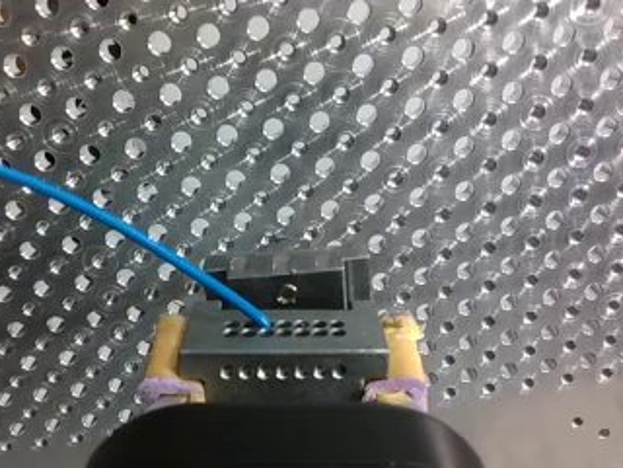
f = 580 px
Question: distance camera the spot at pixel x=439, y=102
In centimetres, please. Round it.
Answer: 25

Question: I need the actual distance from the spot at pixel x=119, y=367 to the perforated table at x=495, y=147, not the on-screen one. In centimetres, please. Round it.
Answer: 21

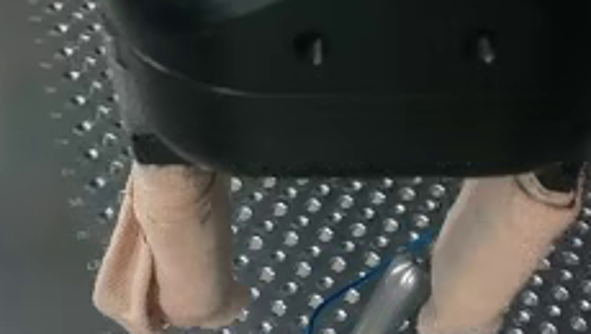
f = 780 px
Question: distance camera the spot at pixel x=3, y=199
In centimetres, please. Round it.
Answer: 38

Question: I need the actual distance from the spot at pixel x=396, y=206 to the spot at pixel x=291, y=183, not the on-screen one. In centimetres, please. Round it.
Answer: 6

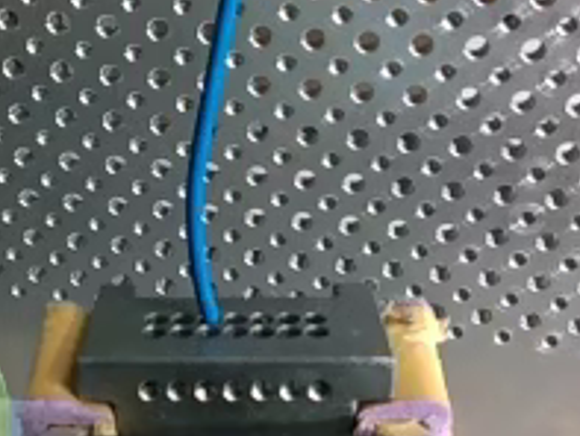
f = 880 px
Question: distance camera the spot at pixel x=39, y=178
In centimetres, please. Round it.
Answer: 37

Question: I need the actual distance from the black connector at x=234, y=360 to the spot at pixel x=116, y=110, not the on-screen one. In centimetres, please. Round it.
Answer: 25

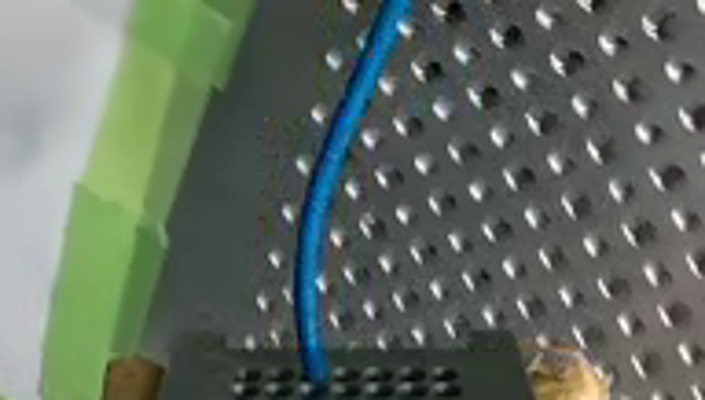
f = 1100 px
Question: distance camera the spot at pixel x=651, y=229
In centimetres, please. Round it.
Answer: 33

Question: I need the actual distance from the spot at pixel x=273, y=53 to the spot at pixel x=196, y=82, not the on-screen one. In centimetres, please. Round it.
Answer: 3

